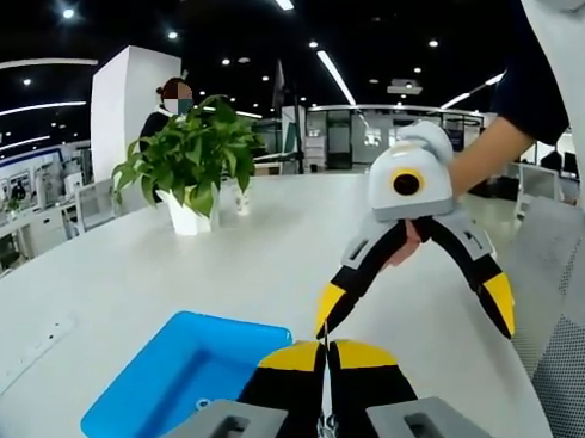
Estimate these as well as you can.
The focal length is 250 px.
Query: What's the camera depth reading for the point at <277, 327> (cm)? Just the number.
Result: 19.9
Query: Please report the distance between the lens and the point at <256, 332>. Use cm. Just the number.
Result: 20.1
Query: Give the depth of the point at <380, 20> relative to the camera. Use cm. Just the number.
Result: 254.4
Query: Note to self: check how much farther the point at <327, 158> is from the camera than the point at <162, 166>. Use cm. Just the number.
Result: 499.1
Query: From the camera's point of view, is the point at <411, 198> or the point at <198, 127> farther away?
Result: point at <198, 127>
